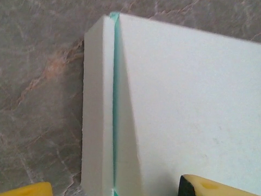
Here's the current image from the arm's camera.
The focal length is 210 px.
### Estimate the distance from the camera to the box at (x=196, y=112). Roughly is fine. Say it as you would aloud.
One hundred sixteen millimetres

### Estimate the distance from the camera to the spot at (x=259, y=41). Roughly is fine. Say it as you would aloud.
Two hundred forty-nine millimetres

### Estimate the distance from the camera to the spot at (x=62, y=147). Roughly is fine. Say it as you would aloud.
One hundred thirty-five millimetres

### Estimate the distance from the camera to the spot at (x=7, y=80). Roughly is fine. Say it as you would aloud.
One hundred nineteen millimetres

### Estimate the distance from the camera to the spot at (x=111, y=38). Roughly is fine. Say it as you would aloud.
One hundred ten millimetres

### Estimate the distance from the camera to the spot at (x=68, y=67). Roughly is fine. Say it as you would aloud.
One hundred thirty-eight millimetres

### what is distance of the spot at (x=220, y=173) to the camera
Roughly is fine. Say it as you would aloud.
One hundred thirteen millimetres

### Please verify whether the lens is less than 200 millimetres from the spot at (x=179, y=51). (yes/no)
Yes

